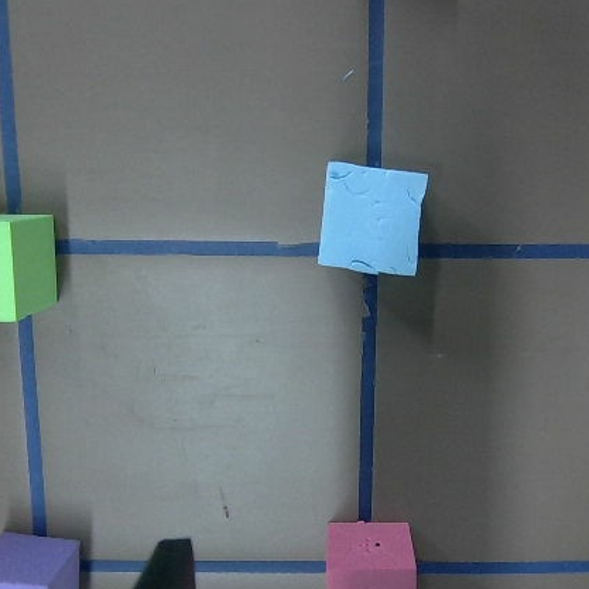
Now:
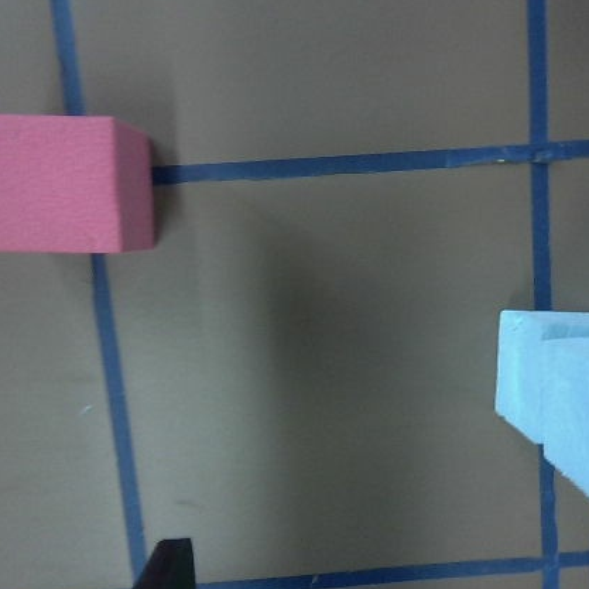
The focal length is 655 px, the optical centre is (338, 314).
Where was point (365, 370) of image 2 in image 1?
out of view
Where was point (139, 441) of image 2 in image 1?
[390, 108]
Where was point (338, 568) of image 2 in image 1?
[543, 240]
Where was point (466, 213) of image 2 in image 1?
out of view
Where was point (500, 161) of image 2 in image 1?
out of view
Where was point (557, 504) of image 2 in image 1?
out of view
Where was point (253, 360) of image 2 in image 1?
[497, 42]
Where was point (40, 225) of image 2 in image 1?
out of view
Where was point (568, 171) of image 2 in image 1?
out of view
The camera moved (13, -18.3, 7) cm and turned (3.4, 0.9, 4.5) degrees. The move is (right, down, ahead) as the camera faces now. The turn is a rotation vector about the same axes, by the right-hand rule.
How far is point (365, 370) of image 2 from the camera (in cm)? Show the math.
Same point in image 1: out of view, so can't triangulate
Estimated depth ≈ 36.8 cm
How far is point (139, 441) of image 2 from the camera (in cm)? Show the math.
Same point in image 1: (390, 108)
Lens distortion: small
Corrected for the turn = (390, 108) rotated by (-3.4, -0.9, -4.5) degrees = (364, 147)
Parallax in y = 147 - 441 = -294 px
Pixels from centre = 147 - 314 = -167 px
Depth = (focal length × move down - pixels from centre × move ahead) / parallax = (655 × (-18.3) - (-167) × 7) / (-294) = (-11986.5 - (-1169)) / (-294) = -10817.5 / (-294) = 36.8 cm
